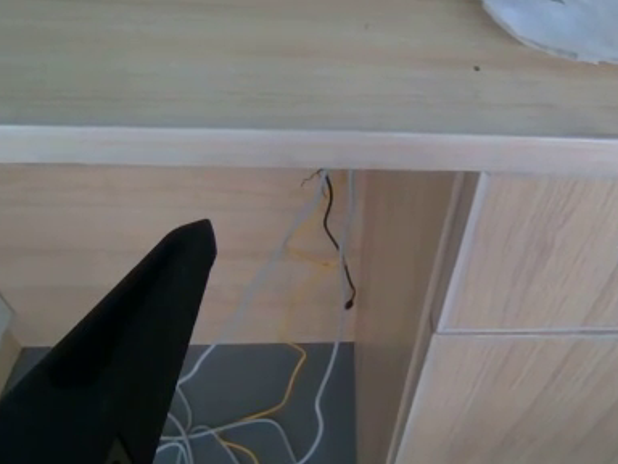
[request] Say the depth of the point at (348, 2). A rough figure will do. Use a full sentence.
[reply] The image puts the point at (348, 2) at a depth of 280 mm.
[request] Which is closest to the camera between the point at (556, 295) and the point at (266, 111)? Use a full sentence.
[reply] In the depth comparison of the point at (556, 295) and the point at (266, 111), the closer one is the point at (266, 111).
[request] As seen in the photo, which lies farther from the camera: the point at (395, 137) or the point at (184, 34)? Use a full sentence.
[reply] Of the two, the point at (395, 137) and the point at (184, 34), the farther is the point at (184, 34).
[request] Looking at this photo, what's the depth of the point at (221, 461)? A rough figure will do. Use a full sentence.
[reply] The point at (221, 461) is at a depth of 1050 mm.
[request] How far off is the point at (26, 62) from whoever took this picture? A rough figure will do. Use a full sentence.
[reply] Seen from the camera, the point at (26, 62) lies at a depth of 244 mm.
[request] Using depth, how far is the point at (184, 34) from the point at (395, 137)? A rough figure will do. Use a full sentence.
[reply] Going straight from the point at (184, 34) to the point at (395, 137) covers 115 mm.
